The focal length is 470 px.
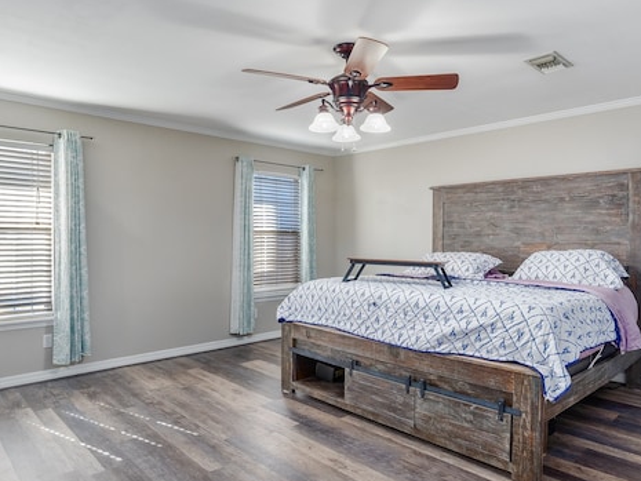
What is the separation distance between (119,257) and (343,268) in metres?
2.90

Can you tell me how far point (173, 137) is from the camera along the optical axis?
4838 millimetres

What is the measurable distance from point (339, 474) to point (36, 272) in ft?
10.3

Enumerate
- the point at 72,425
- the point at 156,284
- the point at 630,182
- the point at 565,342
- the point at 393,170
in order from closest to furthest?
the point at 565,342
the point at 72,425
the point at 630,182
the point at 156,284
the point at 393,170

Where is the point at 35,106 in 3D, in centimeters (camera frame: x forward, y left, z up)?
(402, 241, 113)

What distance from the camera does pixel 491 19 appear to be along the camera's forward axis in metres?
2.44

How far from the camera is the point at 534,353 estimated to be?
2301mm

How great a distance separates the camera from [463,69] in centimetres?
315

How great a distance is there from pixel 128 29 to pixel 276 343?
3.73 metres

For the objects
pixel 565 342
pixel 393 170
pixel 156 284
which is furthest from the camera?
pixel 393 170

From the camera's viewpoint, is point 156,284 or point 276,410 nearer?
point 276,410

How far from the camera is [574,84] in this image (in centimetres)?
345

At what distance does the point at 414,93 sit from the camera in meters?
3.67

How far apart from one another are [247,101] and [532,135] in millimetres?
2674

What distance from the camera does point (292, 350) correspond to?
3.65 metres

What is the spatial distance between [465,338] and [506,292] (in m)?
0.64

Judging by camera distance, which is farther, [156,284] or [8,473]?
[156,284]

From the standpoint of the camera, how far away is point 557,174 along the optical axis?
13.8 feet

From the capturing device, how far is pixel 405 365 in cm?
287

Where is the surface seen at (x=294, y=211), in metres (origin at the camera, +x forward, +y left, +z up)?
(5.95, 0.33, 0.37)

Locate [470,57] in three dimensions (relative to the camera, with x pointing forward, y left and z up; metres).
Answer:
(2.94, -0.95, 1.16)

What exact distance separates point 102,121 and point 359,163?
10.0 ft
